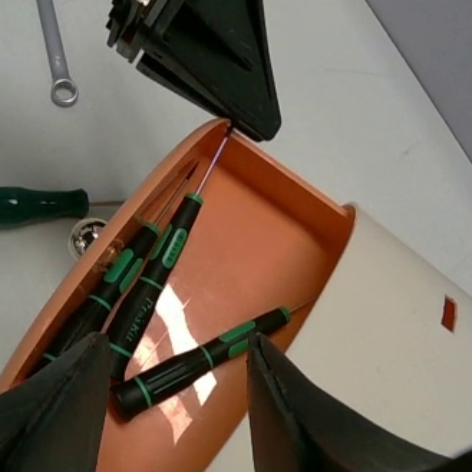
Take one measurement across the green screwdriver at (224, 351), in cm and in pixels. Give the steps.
Real size ≈ 9.9 cm
Opposite edges: (115, 406), (291, 318)
Size in the image = √((291 − 115)² + (406 − 318)²) = 197 px
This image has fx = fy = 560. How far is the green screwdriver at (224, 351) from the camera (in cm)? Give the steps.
Distance from the camera = focal length × real size / size in the image = 560 × 9.9 / 197 = 28.1 cm
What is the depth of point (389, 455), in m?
0.073
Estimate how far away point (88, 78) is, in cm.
51.7
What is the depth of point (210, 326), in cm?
28.1
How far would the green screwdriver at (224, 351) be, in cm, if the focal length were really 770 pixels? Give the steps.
Distance from the camera = focal length × real size / size in the image = 770 × 9.9 / 197 = 38.7 cm
